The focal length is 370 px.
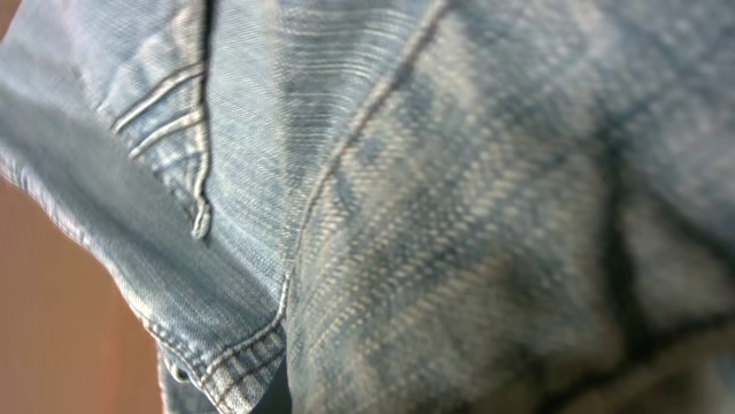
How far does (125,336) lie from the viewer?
31.0 cm

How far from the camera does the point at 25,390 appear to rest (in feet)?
1.027

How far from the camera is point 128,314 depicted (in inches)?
11.79

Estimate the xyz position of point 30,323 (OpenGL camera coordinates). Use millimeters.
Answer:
(-257, -91, -284)

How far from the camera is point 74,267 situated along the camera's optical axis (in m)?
0.281

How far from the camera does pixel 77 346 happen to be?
32.3 centimetres

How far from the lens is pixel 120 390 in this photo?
1.110ft

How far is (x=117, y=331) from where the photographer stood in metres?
0.327

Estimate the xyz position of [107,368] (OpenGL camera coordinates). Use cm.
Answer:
(-24.8, -15.7, -35.6)

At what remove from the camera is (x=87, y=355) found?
0.335m

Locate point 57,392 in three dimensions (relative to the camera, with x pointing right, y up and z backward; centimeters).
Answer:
(-27.8, -17.0, -33.6)

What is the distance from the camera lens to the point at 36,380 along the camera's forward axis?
1.032ft
